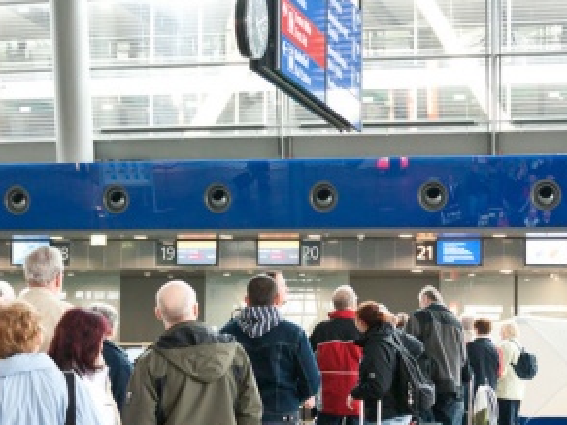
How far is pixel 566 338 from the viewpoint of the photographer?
59.9 feet

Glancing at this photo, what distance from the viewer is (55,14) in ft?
70.8

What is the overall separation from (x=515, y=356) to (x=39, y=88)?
13.1 m

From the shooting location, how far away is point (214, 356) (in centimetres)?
574

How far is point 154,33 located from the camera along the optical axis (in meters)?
24.5

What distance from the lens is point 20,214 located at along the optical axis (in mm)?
17005

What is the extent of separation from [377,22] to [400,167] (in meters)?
8.08

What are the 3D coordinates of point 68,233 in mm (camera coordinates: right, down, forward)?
(-2938, 300, 17766)

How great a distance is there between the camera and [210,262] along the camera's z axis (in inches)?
877

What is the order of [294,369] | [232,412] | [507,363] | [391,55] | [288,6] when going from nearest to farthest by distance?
[232,412] → [294,369] → [288,6] → [507,363] → [391,55]

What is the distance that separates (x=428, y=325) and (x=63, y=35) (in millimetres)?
11979

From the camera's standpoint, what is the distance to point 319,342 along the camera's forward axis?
10.1m

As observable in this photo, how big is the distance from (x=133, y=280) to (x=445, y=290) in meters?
6.10

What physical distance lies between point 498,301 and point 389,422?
13863 mm

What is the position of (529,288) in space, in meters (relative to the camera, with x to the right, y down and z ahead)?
(4.50, 1.38, 23.36)

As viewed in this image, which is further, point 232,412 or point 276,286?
point 276,286

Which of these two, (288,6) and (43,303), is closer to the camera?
(43,303)

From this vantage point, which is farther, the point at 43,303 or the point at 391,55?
the point at 391,55

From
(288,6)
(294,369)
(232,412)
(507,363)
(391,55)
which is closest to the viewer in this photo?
(232,412)

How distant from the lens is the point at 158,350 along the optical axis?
18.8 feet

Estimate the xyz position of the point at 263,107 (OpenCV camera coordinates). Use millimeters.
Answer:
(-373, -1940, 24101)

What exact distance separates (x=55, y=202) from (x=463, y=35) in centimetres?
937

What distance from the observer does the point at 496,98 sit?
2322 centimetres
